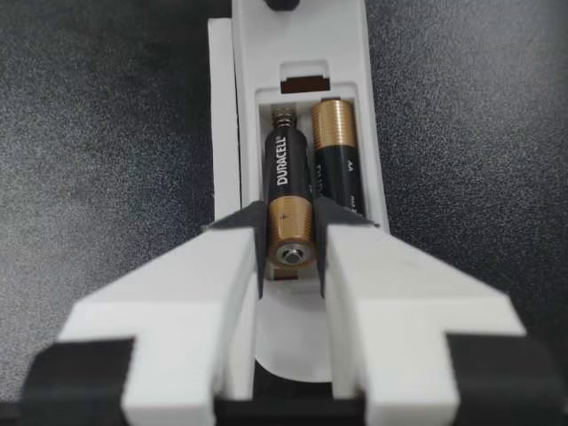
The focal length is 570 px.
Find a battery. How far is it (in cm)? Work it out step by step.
Location: (338, 170)
Opposite edges: (315, 160), (358, 156)
Apparent span = √((358 − 315)² + (160 − 156)²) = 43 px
True span ≈ 1.3 cm
Distance from the camera = focal length × true span ÷ apparent span = 570 × 1.3 ÷ 43 = 17.2 cm
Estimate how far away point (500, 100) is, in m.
0.203
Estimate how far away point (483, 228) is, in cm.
18.9
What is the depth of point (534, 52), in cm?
20.8
